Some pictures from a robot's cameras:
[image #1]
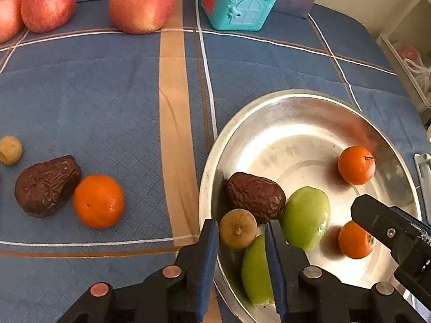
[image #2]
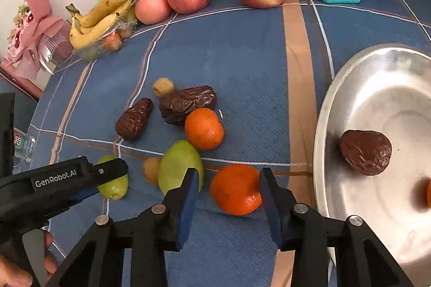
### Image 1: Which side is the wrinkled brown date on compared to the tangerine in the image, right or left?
right

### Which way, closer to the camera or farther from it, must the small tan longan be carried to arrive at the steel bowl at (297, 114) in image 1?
farther

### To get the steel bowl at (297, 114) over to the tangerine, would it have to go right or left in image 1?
left

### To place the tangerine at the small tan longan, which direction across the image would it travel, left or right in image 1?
right

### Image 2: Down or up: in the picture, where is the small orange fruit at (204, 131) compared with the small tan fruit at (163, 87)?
down

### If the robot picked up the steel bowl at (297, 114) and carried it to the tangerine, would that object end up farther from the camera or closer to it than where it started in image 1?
closer

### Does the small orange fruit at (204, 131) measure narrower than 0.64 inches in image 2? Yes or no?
No.

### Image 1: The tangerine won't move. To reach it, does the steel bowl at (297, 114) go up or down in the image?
down

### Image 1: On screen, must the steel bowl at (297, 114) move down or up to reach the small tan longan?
down

